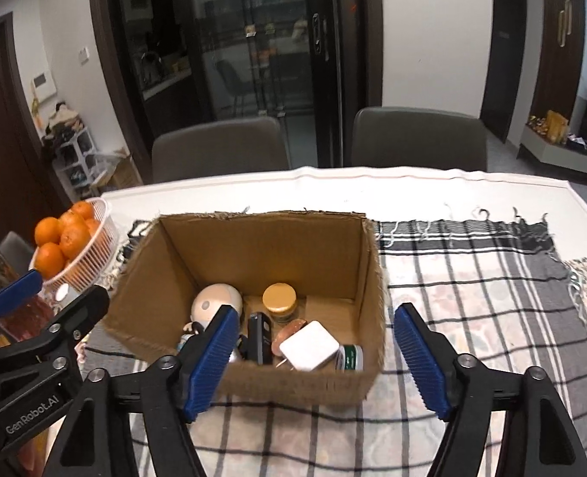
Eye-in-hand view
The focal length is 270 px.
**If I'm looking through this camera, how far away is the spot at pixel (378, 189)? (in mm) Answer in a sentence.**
The camera sees the spot at pixel (378, 189) at a depth of 512 mm.

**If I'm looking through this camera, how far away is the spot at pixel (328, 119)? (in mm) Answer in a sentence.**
The camera sees the spot at pixel (328, 119) at a depth of 1405 mm.

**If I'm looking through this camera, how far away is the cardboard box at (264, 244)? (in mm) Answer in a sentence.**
The camera sees the cardboard box at (264, 244) at a depth of 285 mm.

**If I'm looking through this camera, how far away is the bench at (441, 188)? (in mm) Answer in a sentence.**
The camera sees the bench at (441, 188) at a depth of 495 mm.

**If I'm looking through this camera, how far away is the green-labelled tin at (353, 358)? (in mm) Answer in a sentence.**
The camera sees the green-labelled tin at (353, 358) at a depth of 235 mm.

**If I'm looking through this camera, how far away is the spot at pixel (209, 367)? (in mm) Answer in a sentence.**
The camera sees the spot at pixel (209, 367) at a depth of 83 mm.

